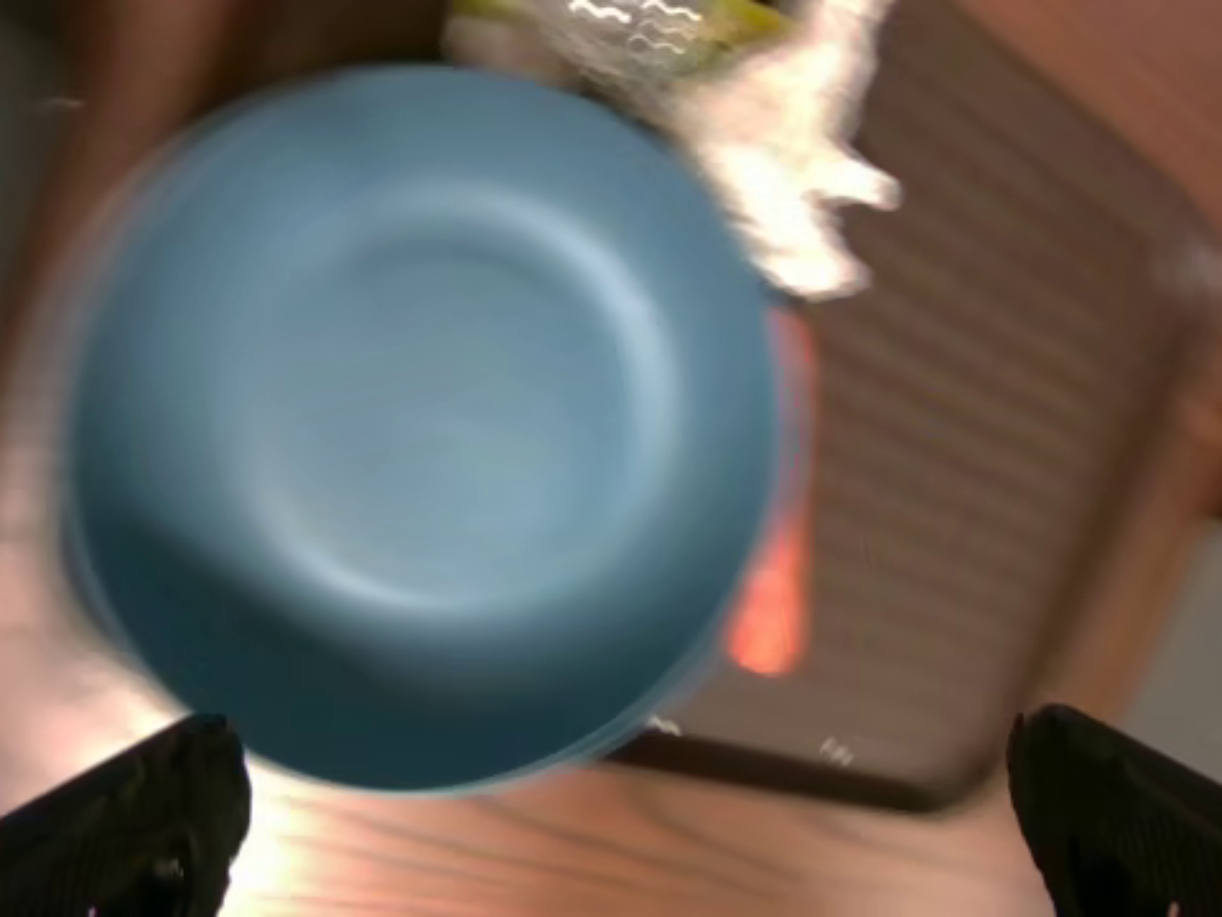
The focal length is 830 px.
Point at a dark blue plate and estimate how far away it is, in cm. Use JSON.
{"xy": [421, 480], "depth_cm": 26.8}
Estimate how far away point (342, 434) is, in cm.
25.5
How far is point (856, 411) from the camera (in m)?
0.324
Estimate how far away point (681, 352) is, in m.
0.278
